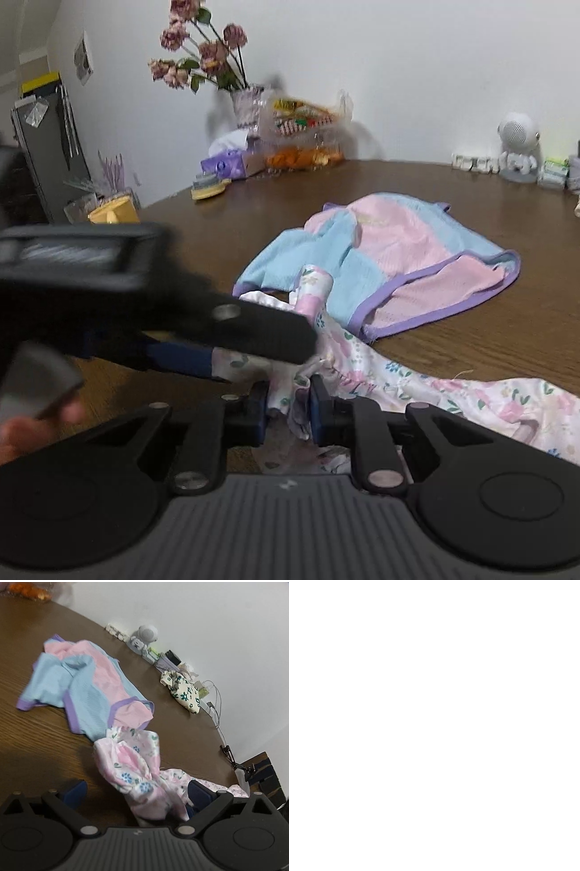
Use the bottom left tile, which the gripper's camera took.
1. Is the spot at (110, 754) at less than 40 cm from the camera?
yes
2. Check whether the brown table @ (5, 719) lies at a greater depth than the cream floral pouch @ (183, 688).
no
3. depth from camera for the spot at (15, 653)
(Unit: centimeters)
About 19.4 cm from the camera.
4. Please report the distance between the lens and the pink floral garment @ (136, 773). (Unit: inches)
I'd estimate 6.3 in.
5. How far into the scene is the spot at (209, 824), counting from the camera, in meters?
The spot at (209, 824) sits about 0.060 m away.
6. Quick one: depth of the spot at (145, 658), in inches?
Close to 25.4 in.
